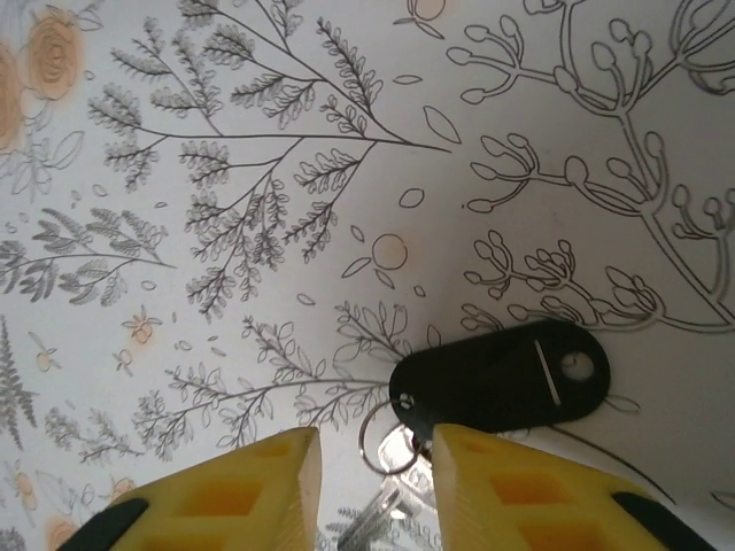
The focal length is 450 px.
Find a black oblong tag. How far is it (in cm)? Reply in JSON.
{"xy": [526, 375], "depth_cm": 9.7}
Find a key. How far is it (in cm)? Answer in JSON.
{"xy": [407, 493], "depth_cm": 11.5}
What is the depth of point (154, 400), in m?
0.153
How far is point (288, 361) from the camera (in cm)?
12.6
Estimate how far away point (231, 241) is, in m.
0.128
